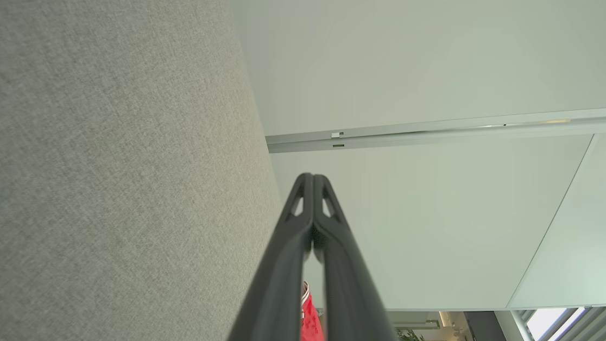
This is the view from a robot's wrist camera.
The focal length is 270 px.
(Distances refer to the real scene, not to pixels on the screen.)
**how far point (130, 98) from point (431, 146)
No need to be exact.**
80 centimeters

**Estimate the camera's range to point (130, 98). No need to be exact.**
16 centimeters

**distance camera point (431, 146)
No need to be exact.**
79 centimeters

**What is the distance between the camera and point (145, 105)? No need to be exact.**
17 centimeters

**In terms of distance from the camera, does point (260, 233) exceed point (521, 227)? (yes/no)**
no

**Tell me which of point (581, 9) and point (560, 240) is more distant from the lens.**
point (560, 240)

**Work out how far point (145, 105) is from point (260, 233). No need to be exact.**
23 centimeters

